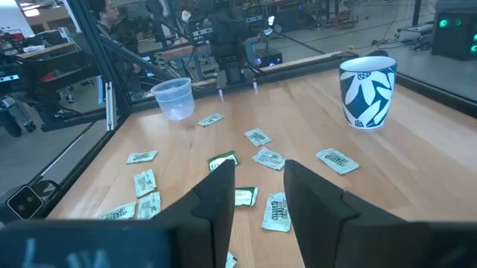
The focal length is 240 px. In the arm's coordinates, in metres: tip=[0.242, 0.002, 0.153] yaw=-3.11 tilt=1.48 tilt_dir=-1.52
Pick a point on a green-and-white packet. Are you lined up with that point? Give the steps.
Green-and-white packet: pixel (335, 159)
Going straight down, the gripper lands: below the image
Offset right in the image: about 0.106 m
Offset up in the image: about 0.221 m
Image right, in the arm's axes = (cos(yaw), sin(yaw)) = (cos(-3.11), sin(-3.11)) = (-1.000, -0.032)
Image up, in the arm's axes = (-sin(yaw), cos(yaw)) = (0.032, -1.000)
Move = offset right * image right + offset up * image up = 0.106 * (-1.000, -0.032) + 0.221 * (0.032, -1.000) = (-0.099, -0.224) m
Goal = tip + move = (0.242, 0.002) + (-0.099, -0.224) = (0.143, -0.222) m
Distance to move = sqrt((-0.099)^2 + (-0.224)^2) = 0.245 m
Lined up (within 0.02 m)? 0.245 >= 0.02, so no
